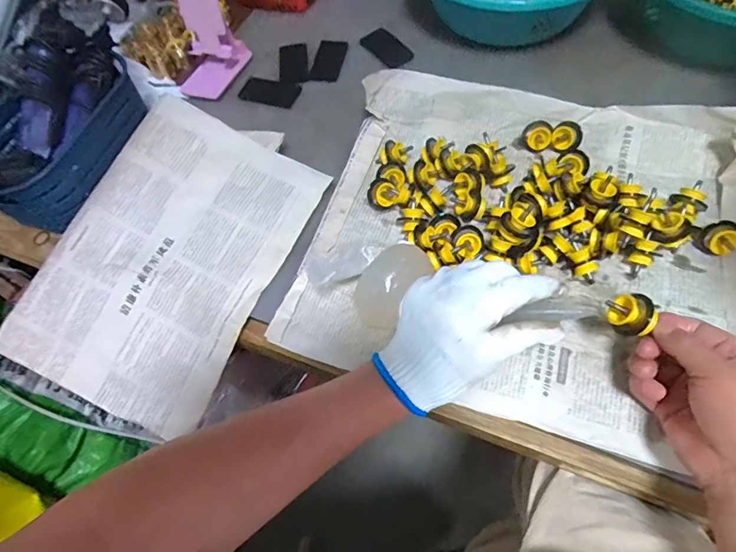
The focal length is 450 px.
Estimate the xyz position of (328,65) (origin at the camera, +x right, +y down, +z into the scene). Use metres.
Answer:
(-0.056, -0.300, 0.634)

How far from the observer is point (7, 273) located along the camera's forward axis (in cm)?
58.8

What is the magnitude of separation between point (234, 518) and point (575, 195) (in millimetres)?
425

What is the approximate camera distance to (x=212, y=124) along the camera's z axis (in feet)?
1.705

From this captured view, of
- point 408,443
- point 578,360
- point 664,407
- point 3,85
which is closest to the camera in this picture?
point 664,407

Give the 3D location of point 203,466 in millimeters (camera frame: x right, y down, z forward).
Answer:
(-112, 130, 304)

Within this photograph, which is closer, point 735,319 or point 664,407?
point 664,407

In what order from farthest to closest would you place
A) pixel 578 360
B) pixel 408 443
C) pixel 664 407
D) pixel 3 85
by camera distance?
pixel 408 443
pixel 3 85
pixel 578 360
pixel 664 407

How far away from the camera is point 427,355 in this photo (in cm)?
34.3

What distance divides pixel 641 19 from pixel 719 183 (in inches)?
10.47

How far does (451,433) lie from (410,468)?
0.361ft

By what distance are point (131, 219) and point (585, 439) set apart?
0.492 meters

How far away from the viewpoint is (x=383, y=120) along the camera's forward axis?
21.15 inches

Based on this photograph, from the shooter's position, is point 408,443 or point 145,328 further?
point 408,443

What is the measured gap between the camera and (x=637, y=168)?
0.495 m

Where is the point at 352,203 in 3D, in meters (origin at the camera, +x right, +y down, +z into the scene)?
(-0.017, -0.082, 0.504)

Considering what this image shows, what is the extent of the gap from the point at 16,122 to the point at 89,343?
0.291m

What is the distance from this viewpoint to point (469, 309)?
33.3cm

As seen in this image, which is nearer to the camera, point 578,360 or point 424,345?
point 424,345

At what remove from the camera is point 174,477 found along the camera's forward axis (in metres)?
0.293

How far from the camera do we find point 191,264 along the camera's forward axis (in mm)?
478

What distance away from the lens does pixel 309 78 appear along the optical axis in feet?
2.030

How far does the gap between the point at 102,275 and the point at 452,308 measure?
0.369 metres
